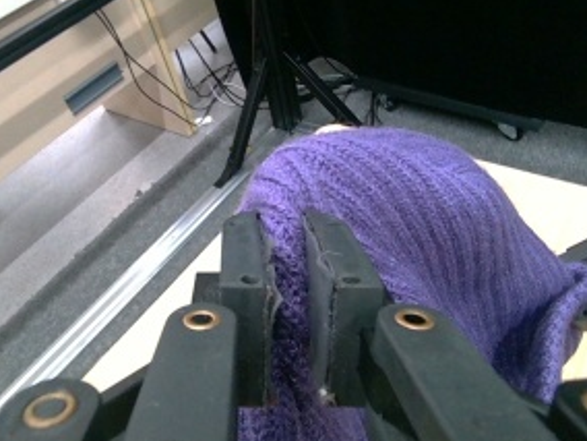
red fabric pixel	Can't see any red fabric
